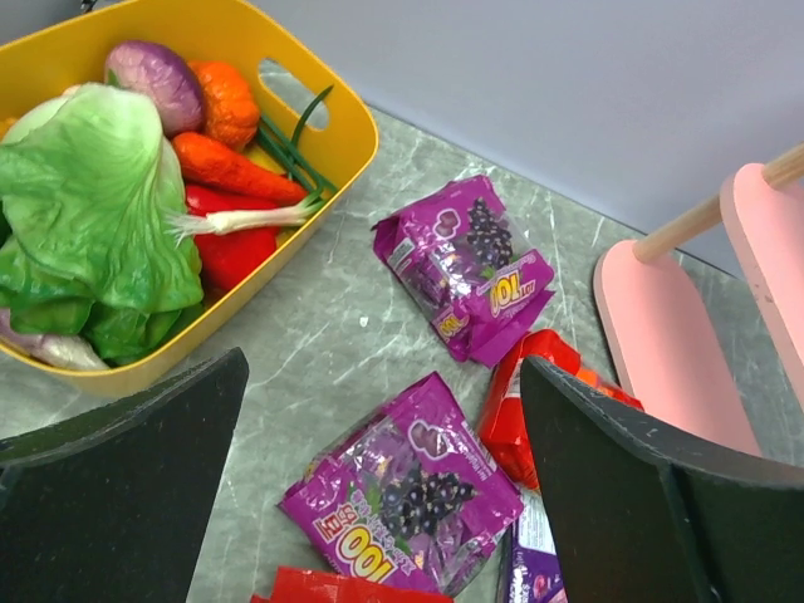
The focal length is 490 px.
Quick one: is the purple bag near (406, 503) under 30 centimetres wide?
yes
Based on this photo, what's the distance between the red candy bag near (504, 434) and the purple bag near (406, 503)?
10.2 centimetres
